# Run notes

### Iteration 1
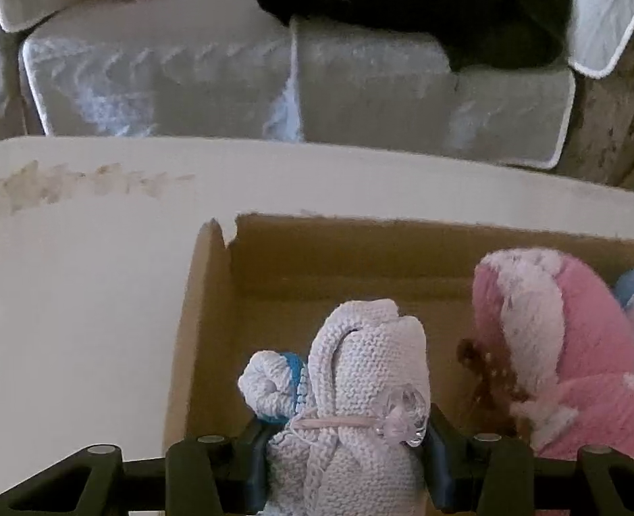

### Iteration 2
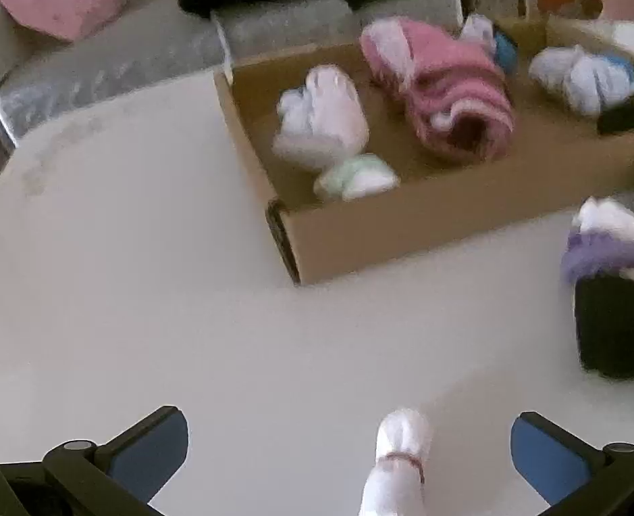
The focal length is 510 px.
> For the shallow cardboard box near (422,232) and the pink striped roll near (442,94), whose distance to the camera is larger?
The pink striped roll is the more distant one.
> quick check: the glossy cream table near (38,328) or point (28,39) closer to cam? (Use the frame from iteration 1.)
I'd say the glossy cream table near (38,328).
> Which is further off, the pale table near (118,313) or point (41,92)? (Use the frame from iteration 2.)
point (41,92)
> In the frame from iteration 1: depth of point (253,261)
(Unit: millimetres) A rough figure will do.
It's about 240 mm away.
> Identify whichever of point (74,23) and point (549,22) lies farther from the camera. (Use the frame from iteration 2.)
Looks like point (74,23).
